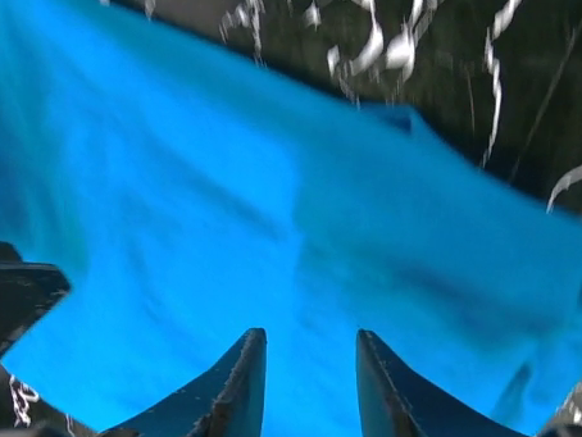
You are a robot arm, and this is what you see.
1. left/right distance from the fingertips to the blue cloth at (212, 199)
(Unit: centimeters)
3.5 centimeters to the left
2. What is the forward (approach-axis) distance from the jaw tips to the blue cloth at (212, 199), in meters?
0.057 meters
